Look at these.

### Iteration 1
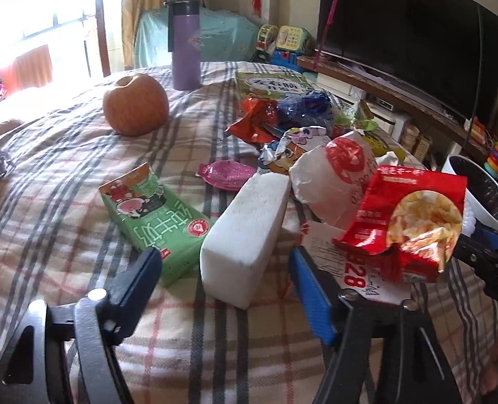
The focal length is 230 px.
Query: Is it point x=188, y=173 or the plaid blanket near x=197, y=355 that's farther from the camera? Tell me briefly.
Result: Point x=188, y=173 is further.
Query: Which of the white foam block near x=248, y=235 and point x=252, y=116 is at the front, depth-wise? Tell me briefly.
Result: Should be the white foam block near x=248, y=235.
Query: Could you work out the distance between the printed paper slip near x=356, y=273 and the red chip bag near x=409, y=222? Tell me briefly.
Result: Roughly 43 mm in a straight line.
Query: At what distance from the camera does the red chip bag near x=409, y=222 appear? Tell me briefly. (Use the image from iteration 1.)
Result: Somewhere near 108 mm.

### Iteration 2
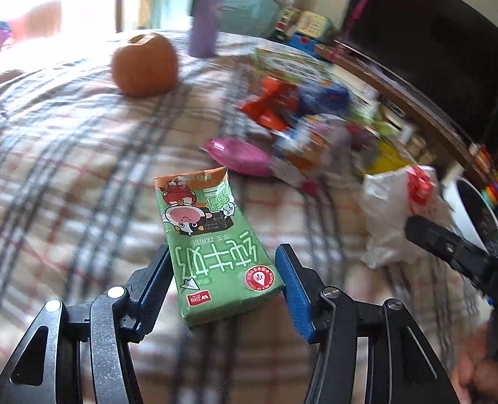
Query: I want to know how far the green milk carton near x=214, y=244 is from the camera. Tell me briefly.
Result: About 106 mm.
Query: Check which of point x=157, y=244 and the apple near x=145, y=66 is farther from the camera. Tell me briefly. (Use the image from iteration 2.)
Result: Farther: the apple near x=145, y=66
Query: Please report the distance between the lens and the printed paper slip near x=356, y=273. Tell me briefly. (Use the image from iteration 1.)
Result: The camera is 120 mm from the printed paper slip near x=356, y=273.

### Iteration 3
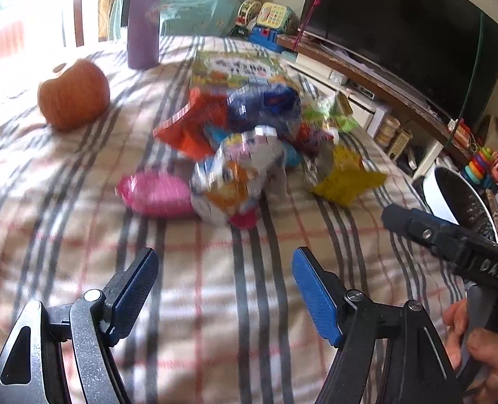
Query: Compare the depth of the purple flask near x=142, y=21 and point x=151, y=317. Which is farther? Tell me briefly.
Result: The purple flask near x=142, y=21.
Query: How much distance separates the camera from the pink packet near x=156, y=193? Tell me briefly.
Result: The camera is 151 mm from the pink packet near x=156, y=193.
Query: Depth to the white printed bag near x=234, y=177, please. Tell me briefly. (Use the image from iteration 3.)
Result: About 132 mm.
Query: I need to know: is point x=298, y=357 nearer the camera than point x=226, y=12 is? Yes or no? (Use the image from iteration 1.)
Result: Yes
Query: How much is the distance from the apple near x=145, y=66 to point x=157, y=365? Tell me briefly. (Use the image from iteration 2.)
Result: Just about 276 mm.
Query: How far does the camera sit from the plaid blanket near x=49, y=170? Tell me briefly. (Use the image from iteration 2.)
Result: Looks like 133 mm.
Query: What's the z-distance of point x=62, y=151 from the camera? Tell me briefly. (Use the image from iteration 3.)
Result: Its depth is about 169 mm.
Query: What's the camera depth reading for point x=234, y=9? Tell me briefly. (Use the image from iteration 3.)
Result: 1227 mm from the camera.
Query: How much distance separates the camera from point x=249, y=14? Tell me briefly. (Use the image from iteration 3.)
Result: Somewhere near 1207 mm.
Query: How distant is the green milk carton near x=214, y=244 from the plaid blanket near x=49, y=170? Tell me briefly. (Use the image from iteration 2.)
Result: I'd say 155 mm.
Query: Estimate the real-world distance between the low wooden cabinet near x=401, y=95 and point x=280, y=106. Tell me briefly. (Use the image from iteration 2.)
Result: About 1141 mm apart.
